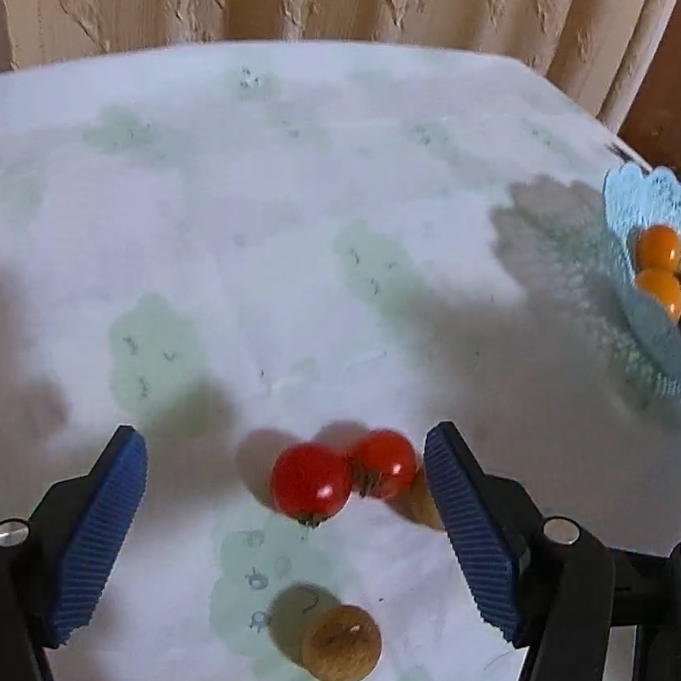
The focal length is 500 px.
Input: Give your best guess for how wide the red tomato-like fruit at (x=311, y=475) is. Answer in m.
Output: 0.027 m
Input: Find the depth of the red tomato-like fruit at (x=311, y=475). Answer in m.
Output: About 0.161 m from the camera.
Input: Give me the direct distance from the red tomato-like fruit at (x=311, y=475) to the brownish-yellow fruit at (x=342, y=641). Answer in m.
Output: Roughly 0.057 m in a straight line.
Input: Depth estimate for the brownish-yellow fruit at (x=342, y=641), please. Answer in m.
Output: Approximately 0.127 m.
